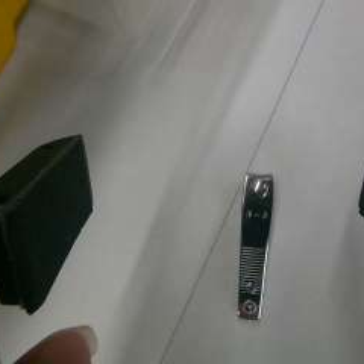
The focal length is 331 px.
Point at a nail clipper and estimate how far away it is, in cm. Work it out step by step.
Location: (255, 248)
Opposite edges: (249, 319), (259, 175)
Size in pixels = √((259 − 249)² + (319 − 175)²) = 144 px
Real size ≈ 5.7 cm
Distance = focal length × real size / size in pixels = 331 × 5.7 / 144 = 13.1 cm
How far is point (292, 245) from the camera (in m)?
0.14
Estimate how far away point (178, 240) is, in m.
0.14
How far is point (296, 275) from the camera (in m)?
0.13
